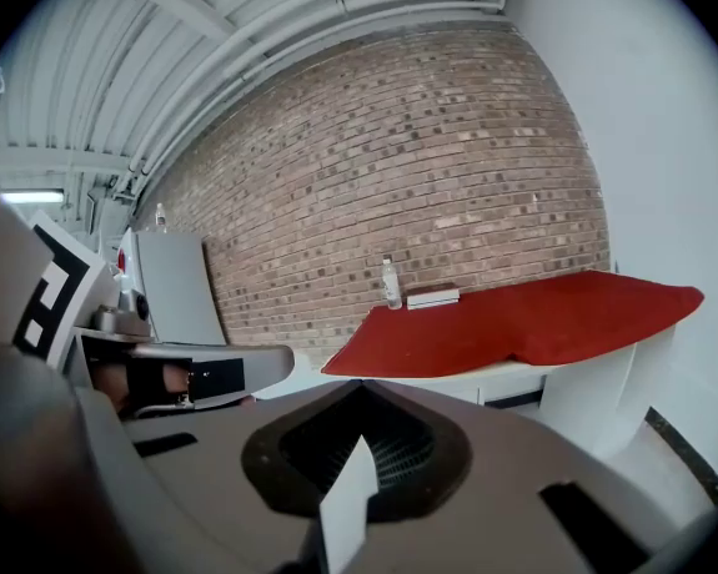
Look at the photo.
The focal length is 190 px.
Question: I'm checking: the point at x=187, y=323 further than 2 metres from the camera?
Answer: No

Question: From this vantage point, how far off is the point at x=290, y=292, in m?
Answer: It's about 1.128 metres away.

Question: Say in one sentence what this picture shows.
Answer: A wide-angle view from a gripper shows a table with a red top, holding a clear bottle and a small white object, in front of a brick wall.

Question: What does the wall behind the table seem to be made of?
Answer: It seems to be made of brick.

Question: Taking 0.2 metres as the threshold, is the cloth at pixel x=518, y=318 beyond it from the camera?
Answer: Yes

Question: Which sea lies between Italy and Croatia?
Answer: The Adriatic Sea lies between Italy and Croatia.

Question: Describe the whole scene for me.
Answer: The camera looks over a grey gripper towards a red-topped table standing against a wall, with a clear bottle and a flat white item near its edge. On the left are a tall grey cabinet-like object and part of a black and white marker. White pipes and a ribbed ceiling run across the upper left.

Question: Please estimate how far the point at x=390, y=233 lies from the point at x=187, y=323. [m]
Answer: 1.458 metres

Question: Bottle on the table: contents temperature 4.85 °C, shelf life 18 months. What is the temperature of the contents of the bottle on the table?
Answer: The contents are at 4.85 °C.

